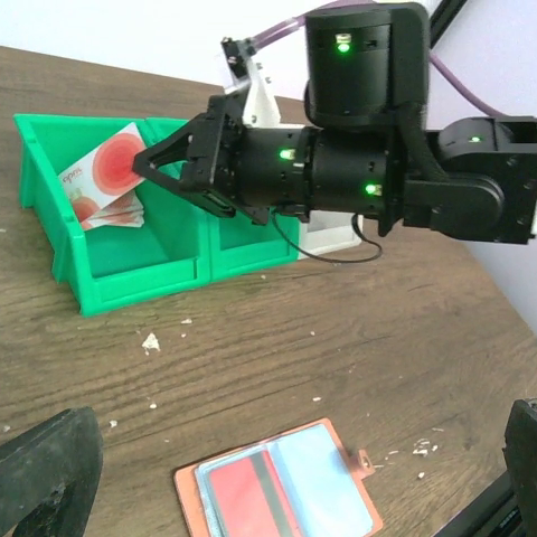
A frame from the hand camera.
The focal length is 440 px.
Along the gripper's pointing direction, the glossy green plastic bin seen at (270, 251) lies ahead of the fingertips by 37 centimetres.
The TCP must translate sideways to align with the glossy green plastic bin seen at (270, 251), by 3 centimetres left.
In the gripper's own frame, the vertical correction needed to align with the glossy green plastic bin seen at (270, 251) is 11 centimetres down.
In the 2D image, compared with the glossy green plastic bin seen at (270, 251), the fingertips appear lower.
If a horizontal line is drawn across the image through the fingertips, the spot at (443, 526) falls below it.
